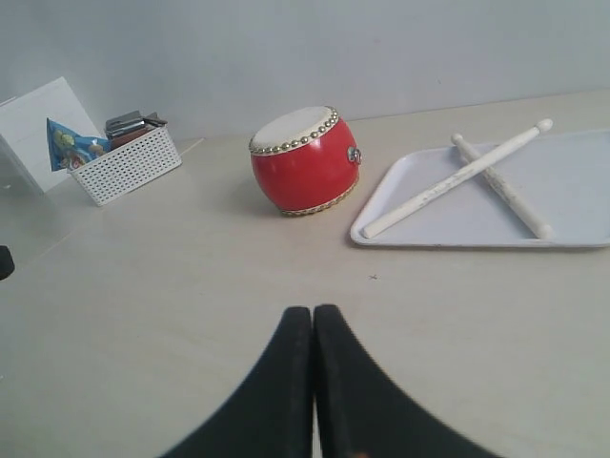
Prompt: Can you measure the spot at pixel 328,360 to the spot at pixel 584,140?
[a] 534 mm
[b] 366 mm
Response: a

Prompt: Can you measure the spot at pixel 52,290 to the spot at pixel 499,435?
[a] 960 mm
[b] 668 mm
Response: b

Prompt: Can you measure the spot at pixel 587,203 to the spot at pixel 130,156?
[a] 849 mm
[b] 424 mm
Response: a

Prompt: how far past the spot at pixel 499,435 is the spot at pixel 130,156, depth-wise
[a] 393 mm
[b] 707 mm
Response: b

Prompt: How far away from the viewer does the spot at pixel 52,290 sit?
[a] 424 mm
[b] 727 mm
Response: b

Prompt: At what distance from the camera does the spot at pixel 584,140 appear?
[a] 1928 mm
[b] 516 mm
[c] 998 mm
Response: b

